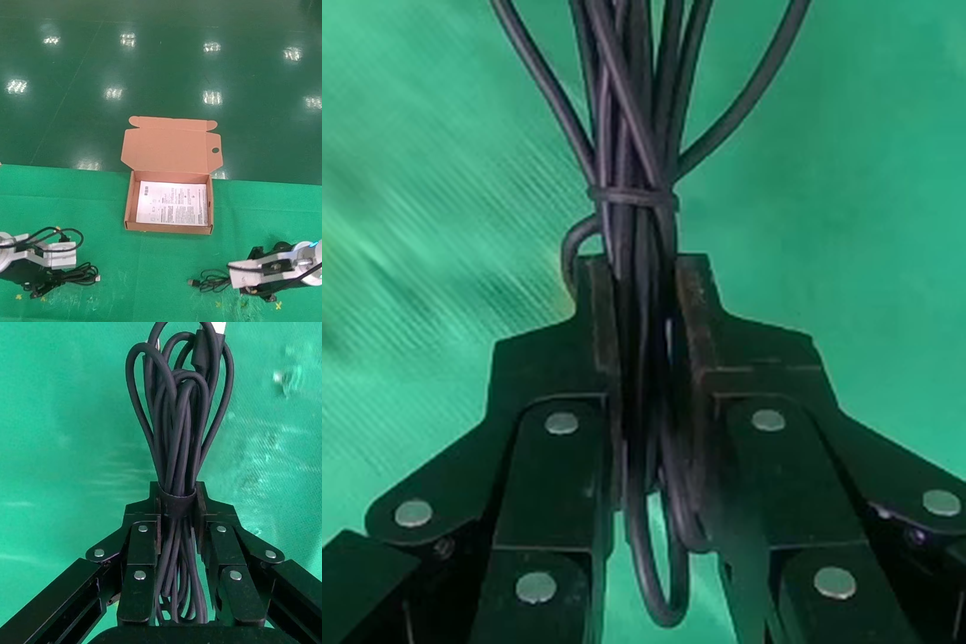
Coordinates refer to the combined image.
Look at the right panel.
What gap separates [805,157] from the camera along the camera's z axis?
0.200 metres

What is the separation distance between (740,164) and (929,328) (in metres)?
0.056

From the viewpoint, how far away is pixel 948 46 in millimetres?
204

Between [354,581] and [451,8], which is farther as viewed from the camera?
[451,8]

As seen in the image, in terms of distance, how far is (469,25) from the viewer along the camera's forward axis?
0.570 feet

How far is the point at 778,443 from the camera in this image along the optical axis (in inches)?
4.39

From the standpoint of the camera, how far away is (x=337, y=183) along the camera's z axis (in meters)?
0.174

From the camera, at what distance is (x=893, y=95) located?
0.203 m

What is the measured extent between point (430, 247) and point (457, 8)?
4.2 centimetres

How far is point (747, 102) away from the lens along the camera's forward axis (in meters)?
0.185

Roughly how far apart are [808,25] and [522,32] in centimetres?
5.9

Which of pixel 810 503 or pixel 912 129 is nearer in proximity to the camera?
pixel 810 503

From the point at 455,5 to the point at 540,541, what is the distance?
110mm

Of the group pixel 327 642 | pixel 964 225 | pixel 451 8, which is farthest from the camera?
pixel 964 225

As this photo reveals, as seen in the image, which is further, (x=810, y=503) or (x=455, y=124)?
(x=455, y=124)

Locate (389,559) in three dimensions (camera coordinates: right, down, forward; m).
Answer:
(-0.023, 0.022, 0.093)

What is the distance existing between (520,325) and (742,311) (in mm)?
45

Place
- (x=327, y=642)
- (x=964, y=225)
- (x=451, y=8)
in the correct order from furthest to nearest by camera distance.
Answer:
(x=964, y=225) > (x=451, y=8) > (x=327, y=642)

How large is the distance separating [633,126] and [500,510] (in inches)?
2.41

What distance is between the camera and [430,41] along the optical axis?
17.2 centimetres

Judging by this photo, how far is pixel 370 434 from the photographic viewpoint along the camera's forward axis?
0.613ft

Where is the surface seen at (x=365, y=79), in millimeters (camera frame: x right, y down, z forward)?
(-47, -41, 171)

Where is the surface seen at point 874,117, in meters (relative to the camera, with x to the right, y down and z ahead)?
(0.044, -0.040, 0.203)
